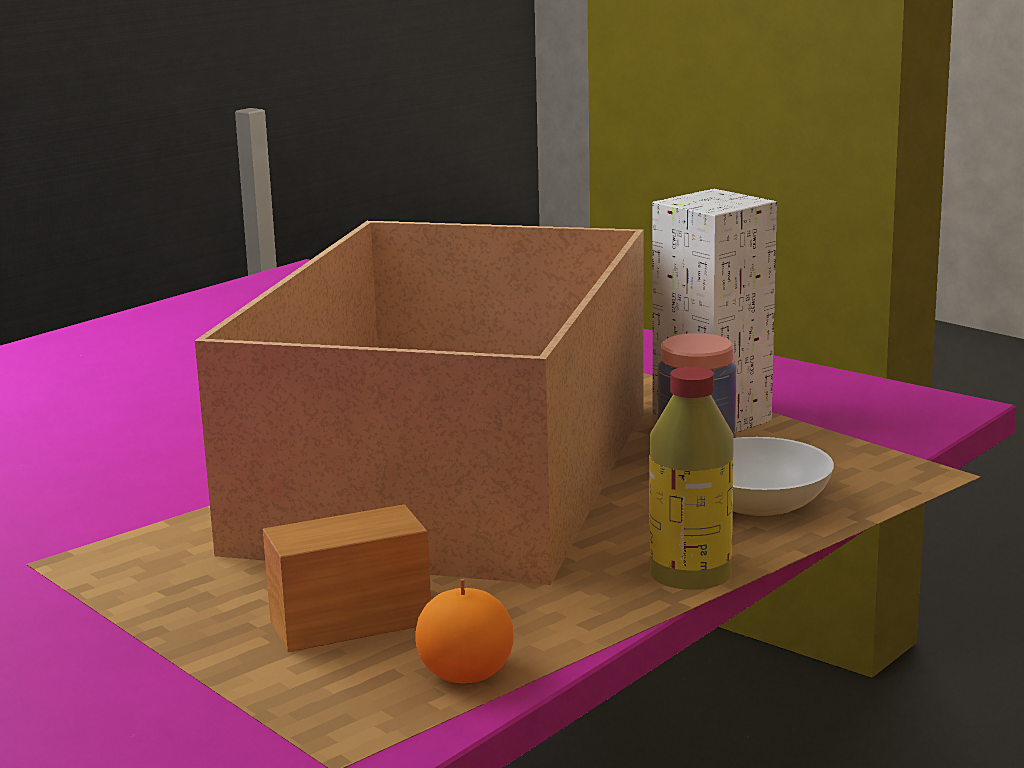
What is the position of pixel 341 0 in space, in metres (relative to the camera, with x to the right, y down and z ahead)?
(-0.494, -1.111, 4.834)

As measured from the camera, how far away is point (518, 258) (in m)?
1.519

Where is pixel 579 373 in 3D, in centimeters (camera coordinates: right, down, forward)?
(5.1, -0.8, 125.1)

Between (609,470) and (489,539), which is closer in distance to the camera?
(489,539)

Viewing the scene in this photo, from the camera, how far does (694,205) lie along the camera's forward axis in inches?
56.33

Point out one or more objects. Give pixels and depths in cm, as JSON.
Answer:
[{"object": "bowl", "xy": [776, 471], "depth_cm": 135.5}, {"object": "bottle", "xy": [691, 486], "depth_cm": 115.5}]

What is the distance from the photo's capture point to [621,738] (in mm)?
2526

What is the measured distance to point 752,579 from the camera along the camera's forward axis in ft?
3.917

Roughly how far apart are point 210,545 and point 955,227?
11.457ft

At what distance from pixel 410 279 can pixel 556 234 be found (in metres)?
0.148

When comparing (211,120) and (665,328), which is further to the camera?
(211,120)

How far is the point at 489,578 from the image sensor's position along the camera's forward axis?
1205 mm

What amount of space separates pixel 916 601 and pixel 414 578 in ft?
5.891

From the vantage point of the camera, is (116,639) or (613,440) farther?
(613,440)

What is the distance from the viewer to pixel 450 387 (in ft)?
3.819

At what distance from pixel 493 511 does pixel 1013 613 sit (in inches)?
76.09

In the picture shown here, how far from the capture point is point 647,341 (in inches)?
68.60

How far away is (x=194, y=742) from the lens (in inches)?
39.50
